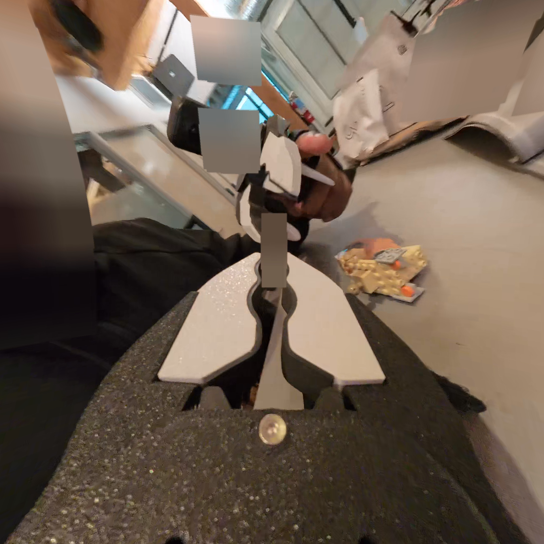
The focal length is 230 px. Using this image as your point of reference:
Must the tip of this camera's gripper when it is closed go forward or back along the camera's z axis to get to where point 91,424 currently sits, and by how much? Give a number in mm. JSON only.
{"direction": "back", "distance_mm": 91}

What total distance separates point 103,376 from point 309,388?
0.760ft

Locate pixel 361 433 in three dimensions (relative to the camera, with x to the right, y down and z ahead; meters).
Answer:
(0.019, 0.035, 0.049)

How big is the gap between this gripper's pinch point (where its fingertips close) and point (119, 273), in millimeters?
264

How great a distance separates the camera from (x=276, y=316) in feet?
1.059

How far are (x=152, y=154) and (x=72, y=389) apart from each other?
10.729ft

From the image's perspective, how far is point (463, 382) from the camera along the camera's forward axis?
115 mm

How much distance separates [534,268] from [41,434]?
341mm

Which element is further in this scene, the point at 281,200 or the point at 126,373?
the point at 281,200

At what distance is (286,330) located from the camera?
7.8cm

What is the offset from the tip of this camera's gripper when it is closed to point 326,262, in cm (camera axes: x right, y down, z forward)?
(7.4, -0.3, 16.7)

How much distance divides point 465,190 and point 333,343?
215 mm

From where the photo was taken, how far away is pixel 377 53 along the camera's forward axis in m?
0.333

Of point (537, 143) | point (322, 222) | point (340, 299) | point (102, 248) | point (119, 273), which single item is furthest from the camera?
point (322, 222)

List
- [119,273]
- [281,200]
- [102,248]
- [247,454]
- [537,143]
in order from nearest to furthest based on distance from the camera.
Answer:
[247,454] < [537,143] < [281,200] < [119,273] < [102,248]

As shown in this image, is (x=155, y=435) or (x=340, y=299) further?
(x=340, y=299)

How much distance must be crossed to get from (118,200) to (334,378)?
3.049 metres

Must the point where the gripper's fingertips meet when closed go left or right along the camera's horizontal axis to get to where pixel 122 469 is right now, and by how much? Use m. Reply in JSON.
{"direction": "left", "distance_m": 0.028}

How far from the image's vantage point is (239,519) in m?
0.038

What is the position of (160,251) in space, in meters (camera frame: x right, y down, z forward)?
(-0.182, -0.033, 0.373)

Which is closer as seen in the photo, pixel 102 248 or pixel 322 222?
pixel 102 248

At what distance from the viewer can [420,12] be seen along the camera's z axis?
3.220 metres

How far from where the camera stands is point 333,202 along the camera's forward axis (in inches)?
9.89

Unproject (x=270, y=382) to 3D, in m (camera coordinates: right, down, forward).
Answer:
(-0.002, 0.115, 0.238)

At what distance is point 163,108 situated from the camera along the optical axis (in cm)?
340.1

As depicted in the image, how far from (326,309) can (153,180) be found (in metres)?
2.767

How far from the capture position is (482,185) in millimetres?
186
